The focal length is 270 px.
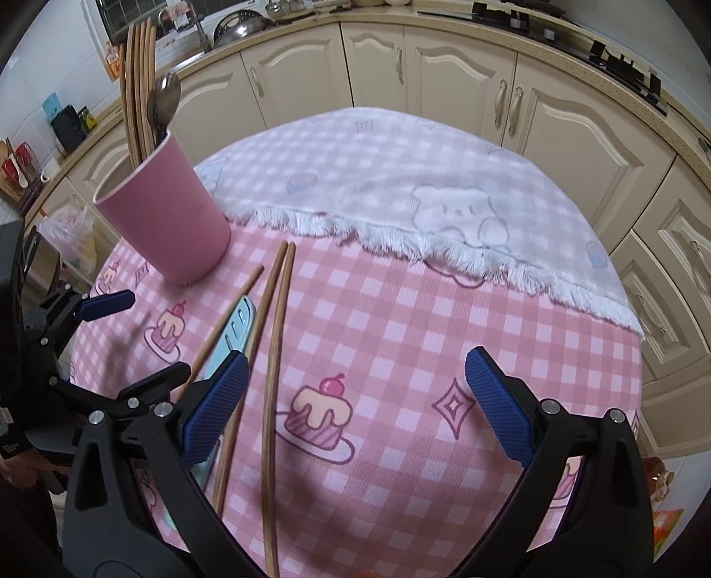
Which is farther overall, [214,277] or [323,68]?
[323,68]

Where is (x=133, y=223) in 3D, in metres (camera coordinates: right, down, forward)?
(-0.154, -0.035, 0.140)

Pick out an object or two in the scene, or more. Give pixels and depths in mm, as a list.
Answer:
- white fringed cloth (400,178): 231 mm

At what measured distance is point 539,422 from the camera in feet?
0.198

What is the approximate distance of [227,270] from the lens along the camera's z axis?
8.18 inches

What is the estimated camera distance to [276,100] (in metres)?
0.950

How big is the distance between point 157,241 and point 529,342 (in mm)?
265

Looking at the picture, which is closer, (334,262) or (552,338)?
(552,338)

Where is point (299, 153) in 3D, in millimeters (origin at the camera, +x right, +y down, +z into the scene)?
(-64, -132, 276)

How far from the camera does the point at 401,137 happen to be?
266 millimetres

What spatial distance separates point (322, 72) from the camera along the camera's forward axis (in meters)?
0.950

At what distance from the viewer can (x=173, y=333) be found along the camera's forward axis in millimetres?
184

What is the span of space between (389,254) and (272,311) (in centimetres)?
9.2

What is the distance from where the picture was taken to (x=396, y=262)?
0.190 metres

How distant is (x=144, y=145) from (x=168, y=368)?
6.80 inches

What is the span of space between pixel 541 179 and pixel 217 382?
29.5 centimetres

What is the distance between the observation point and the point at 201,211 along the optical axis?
0.608 feet
